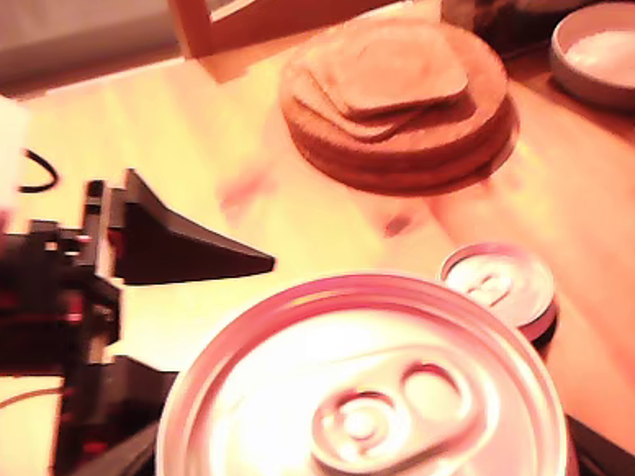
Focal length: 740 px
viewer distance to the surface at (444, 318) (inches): 4.3
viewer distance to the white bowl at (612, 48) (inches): 25.6
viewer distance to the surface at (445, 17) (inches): 27.3
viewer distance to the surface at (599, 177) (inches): 22.0
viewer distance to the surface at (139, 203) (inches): 14.3
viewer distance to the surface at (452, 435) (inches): 3.7
